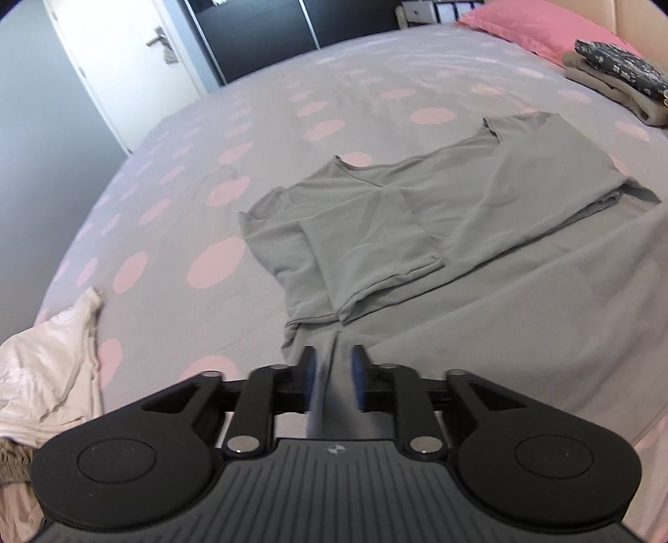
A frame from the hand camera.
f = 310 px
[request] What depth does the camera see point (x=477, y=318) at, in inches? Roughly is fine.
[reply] Roughly 7 in from the viewpoint.
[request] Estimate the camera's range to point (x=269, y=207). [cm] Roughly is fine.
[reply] Its depth is about 34 cm.
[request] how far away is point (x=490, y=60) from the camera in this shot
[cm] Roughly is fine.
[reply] It's 59 cm away.
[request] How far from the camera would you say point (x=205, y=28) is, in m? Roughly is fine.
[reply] Close to 1.56 m.
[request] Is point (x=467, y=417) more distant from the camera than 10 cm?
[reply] No.
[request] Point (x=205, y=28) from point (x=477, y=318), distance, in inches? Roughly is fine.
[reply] My estimate is 100 in.
